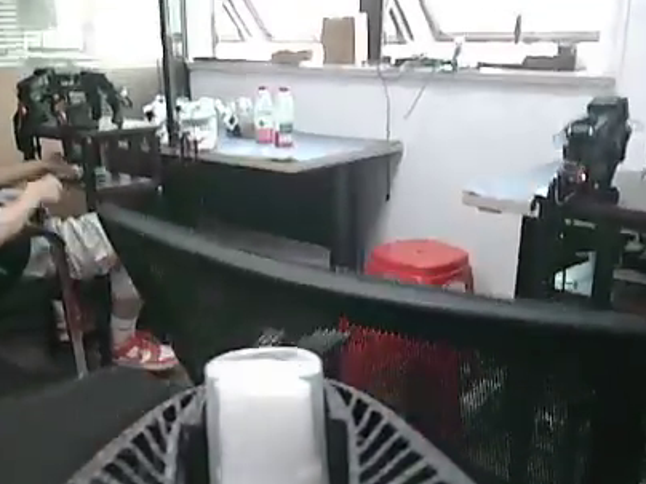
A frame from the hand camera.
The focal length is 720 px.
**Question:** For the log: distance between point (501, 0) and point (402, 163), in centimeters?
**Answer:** around 60.2 centimeters

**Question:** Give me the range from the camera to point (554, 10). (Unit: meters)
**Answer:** around 2.181 meters

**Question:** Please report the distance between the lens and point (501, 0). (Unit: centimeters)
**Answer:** around 227.9 centimeters

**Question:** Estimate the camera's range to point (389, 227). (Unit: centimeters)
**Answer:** around 263.3 centimeters

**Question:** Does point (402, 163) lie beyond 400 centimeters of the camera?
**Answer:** no

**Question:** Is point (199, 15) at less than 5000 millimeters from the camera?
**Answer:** yes

